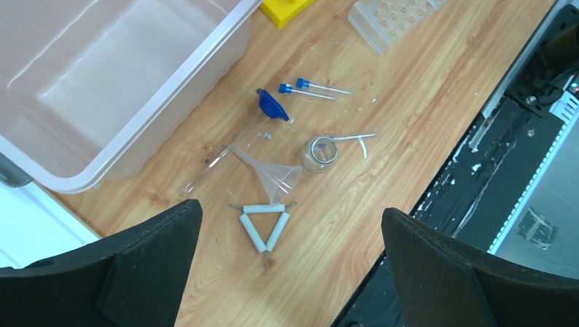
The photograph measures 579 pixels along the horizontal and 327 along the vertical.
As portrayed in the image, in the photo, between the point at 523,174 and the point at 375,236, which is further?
the point at 523,174

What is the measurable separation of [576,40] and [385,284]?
1.411ft

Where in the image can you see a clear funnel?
[272,176]

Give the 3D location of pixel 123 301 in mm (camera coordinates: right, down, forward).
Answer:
(-44, 37, 83)

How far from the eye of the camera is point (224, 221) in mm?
419

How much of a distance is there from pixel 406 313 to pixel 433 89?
43.6 cm

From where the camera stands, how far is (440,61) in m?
0.484

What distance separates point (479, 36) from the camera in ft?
1.631

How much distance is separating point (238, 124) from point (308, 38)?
0.165 m

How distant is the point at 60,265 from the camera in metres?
0.071

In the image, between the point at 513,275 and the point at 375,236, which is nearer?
the point at 513,275

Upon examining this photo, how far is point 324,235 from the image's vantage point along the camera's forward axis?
0.429m

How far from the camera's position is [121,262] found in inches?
3.21

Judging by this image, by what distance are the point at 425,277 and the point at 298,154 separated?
348 millimetres

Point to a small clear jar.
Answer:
(319, 153)

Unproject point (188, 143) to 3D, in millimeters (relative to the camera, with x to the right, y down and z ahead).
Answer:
(-137, -27, 429)

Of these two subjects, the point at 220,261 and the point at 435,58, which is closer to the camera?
the point at 220,261

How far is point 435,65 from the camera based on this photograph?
1.582 feet

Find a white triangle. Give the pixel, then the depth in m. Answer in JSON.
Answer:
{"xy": [264, 224], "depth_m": 0.422}

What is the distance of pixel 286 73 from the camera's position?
457 mm
